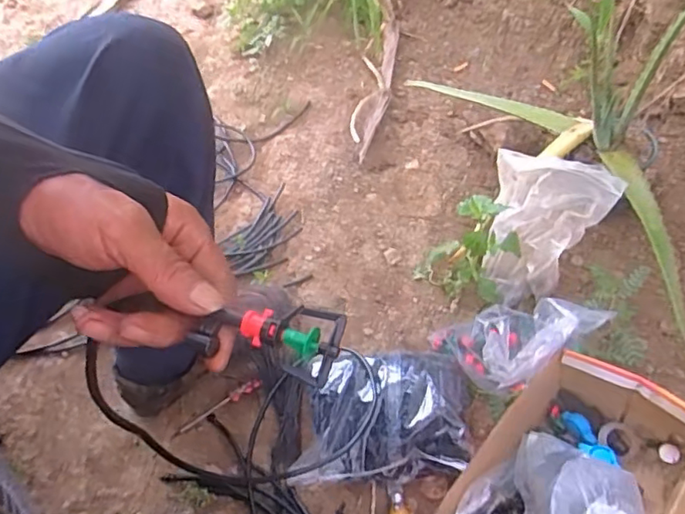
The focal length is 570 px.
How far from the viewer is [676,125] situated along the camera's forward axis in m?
0.94

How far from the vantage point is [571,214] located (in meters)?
0.82

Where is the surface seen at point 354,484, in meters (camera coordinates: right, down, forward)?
(0.015, 0.276, 0.689)

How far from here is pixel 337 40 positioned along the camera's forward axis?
1283 millimetres

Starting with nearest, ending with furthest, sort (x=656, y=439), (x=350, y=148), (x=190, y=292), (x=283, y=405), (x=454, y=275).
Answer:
(x=190, y=292), (x=656, y=439), (x=283, y=405), (x=454, y=275), (x=350, y=148)

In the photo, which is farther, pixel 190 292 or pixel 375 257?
pixel 375 257

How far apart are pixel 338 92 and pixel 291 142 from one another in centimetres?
17.3

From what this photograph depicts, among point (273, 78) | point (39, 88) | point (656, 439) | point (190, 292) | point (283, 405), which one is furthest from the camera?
point (273, 78)

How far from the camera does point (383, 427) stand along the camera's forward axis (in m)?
0.67

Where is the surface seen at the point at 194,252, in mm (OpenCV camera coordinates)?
(-75, -2, 287)

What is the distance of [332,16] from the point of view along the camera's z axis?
4.397 ft

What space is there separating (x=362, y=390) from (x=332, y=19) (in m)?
0.96

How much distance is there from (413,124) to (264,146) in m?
0.29

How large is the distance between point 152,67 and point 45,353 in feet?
1.75

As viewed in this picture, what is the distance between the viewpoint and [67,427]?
2.471ft

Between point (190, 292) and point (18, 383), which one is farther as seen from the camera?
point (18, 383)

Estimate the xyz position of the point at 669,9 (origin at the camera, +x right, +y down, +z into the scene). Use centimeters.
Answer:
(55.4, -41.8, 95.9)

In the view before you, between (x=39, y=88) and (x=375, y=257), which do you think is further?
(x=375, y=257)

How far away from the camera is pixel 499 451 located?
2.008 ft

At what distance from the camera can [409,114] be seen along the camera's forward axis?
1.10 meters

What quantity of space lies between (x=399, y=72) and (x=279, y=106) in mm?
275

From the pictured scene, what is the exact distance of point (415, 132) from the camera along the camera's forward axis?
1.07 meters

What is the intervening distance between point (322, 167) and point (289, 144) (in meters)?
0.09
